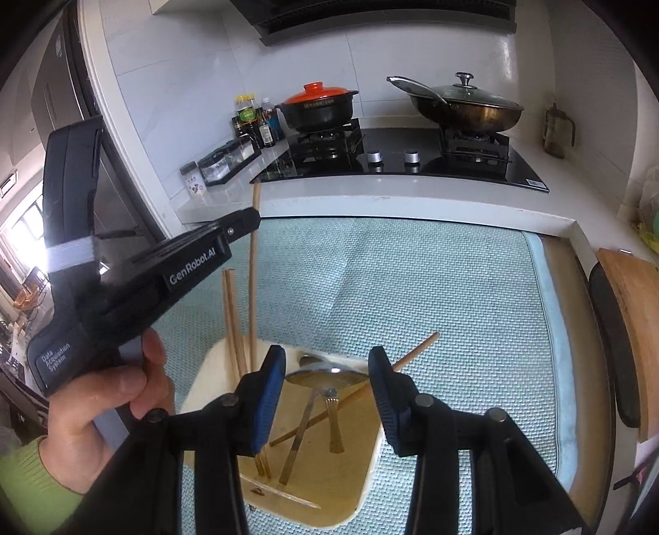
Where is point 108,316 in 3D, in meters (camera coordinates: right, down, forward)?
(-0.079, 0.012, 0.066)

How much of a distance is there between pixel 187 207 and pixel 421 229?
2.158ft

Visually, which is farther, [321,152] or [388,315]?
[321,152]

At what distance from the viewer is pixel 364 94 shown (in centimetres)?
74.4

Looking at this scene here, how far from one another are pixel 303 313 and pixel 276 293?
0.221 feet

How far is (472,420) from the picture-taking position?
6.5 cm

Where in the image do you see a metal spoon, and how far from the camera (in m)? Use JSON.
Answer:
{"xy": [325, 377], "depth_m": 0.177}

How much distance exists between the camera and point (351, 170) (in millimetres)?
552

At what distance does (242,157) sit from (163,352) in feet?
2.767

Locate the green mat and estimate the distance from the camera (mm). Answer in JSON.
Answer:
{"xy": [412, 280], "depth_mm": 379}

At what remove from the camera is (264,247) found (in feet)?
1.681

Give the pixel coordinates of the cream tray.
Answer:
(330, 490)

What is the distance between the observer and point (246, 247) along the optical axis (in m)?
0.533

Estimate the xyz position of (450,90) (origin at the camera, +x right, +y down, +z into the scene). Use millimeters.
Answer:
(309, -483, 432)

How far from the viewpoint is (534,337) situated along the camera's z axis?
0.261 m

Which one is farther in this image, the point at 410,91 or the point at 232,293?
the point at 410,91

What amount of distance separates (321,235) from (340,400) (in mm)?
361

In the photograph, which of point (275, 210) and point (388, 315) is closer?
point (388, 315)

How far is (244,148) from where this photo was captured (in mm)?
778

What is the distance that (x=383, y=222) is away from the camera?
47.3 centimetres

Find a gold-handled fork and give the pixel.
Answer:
(335, 424)
